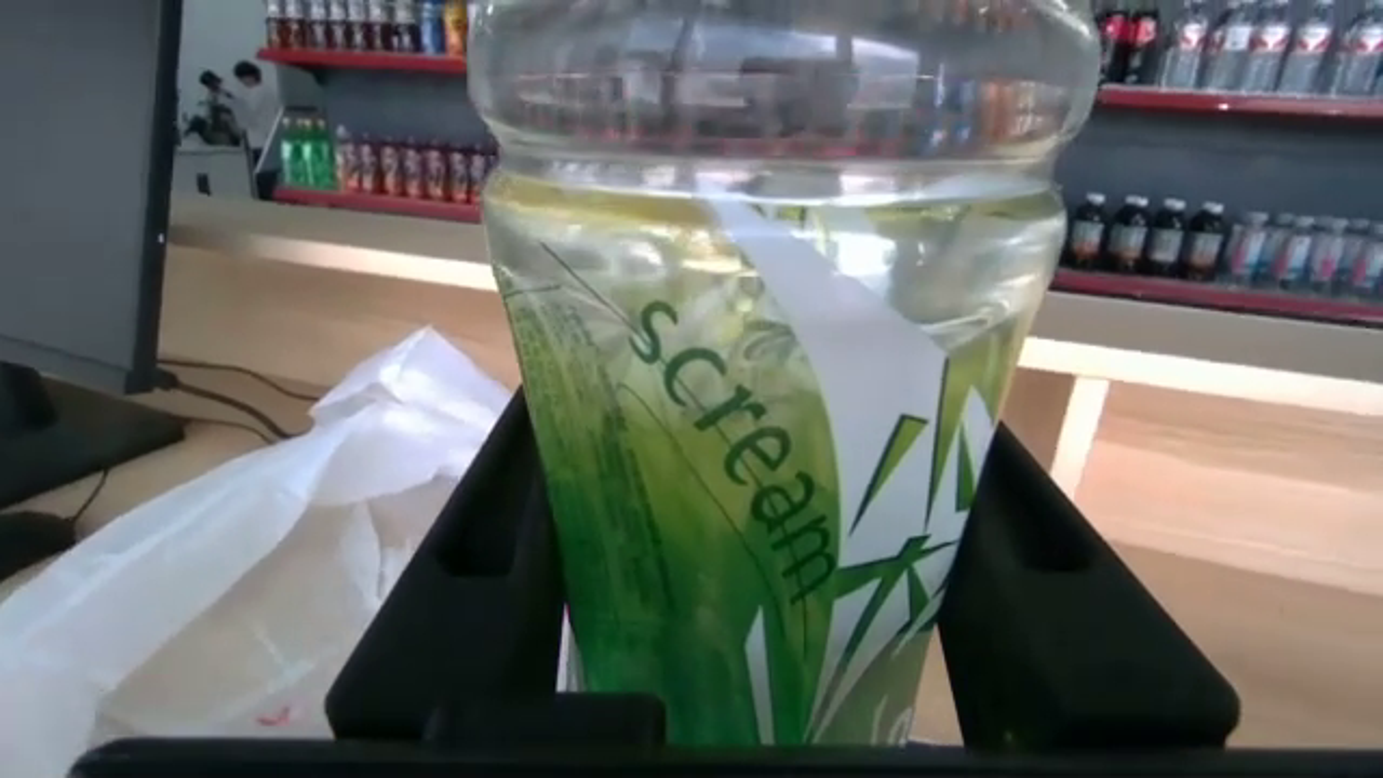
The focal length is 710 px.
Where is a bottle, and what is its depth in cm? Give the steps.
Pixel: (1170, 223)
Endpoints: (1158, 274), (1174, 200)
Size in the image = √((1174 - 1158)² + (274 - 200)²) = 76 px
Physical size ≈ 17.1 cm
Distance = focal length · physical size / size in the image = 710 · 17.1 / 76 = 159.8 cm
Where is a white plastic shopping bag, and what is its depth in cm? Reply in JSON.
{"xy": [180, 634], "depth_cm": 33.4}
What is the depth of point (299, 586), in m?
0.380
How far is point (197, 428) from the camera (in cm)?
57.3
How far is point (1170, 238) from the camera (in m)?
1.611
